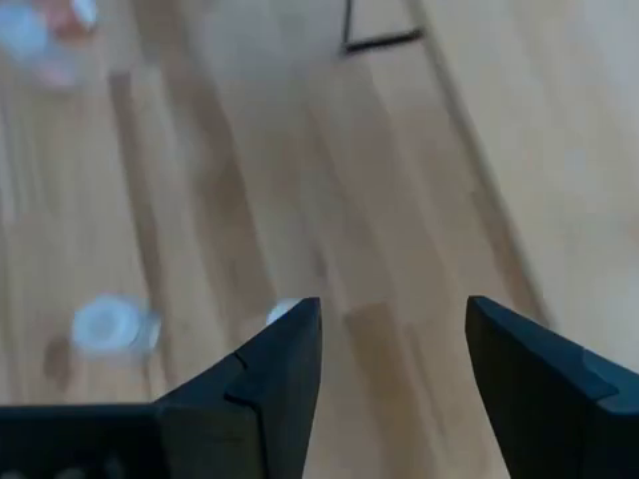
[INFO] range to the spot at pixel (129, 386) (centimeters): 31.0
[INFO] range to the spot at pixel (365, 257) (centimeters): 34.0
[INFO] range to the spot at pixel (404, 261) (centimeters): 34.0
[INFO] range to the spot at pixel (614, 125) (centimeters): 21.1
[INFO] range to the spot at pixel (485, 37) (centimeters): 22.3
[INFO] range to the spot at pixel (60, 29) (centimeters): 38.6
